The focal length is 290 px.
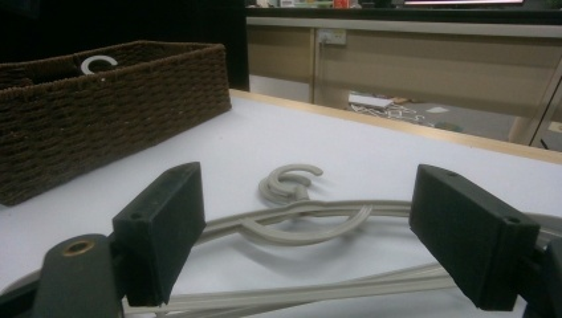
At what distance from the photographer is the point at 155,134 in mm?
447

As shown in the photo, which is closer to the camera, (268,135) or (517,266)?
(517,266)

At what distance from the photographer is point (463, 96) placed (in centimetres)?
150.9

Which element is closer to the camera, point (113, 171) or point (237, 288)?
point (237, 288)

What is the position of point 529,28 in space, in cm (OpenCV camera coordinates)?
(106.1, -55.9, 121.6)

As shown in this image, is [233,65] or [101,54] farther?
[233,65]

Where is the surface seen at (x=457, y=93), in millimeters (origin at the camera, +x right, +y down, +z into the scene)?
(945, -353, 1515)

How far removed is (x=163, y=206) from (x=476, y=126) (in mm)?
2435

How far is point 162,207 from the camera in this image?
0.233 feet

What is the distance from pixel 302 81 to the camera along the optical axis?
1.972 m

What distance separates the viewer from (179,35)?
3.284ft

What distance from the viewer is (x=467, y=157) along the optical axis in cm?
40.0

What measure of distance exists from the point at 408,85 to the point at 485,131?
79.3cm

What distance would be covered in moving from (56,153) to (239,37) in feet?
3.478

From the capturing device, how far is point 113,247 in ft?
0.217

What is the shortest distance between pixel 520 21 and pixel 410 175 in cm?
137.3

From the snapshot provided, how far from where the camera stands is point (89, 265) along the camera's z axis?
5.6 cm

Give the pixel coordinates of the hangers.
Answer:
(298, 204)
